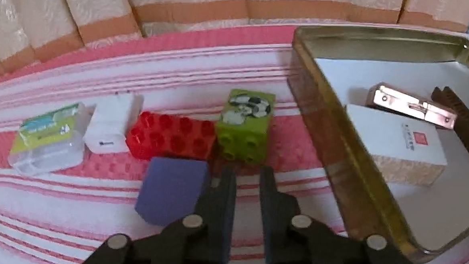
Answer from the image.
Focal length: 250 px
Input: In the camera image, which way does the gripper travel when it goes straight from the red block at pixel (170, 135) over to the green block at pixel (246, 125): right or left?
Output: Right.
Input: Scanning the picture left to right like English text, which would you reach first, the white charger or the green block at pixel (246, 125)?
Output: The white charger.
